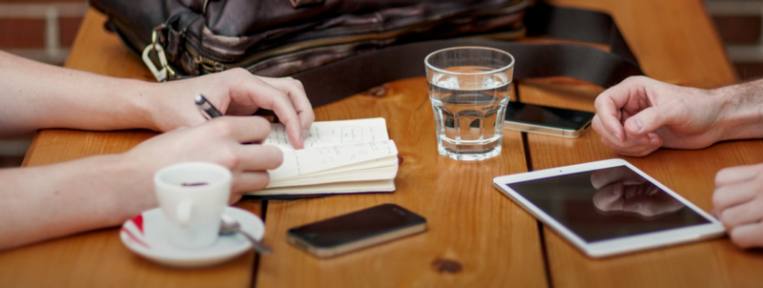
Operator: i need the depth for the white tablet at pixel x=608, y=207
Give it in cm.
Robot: 99.0 centimetres
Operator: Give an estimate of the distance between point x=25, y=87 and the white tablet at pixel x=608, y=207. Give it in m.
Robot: 0.598 metres
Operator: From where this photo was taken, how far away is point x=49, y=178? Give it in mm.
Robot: 943 millimetres
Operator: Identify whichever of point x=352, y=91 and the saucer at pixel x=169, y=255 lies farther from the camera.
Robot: point x=352, y=91
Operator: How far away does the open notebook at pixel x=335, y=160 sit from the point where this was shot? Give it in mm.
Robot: 1032 millimetres
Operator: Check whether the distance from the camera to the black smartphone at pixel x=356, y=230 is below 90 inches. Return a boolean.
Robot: true
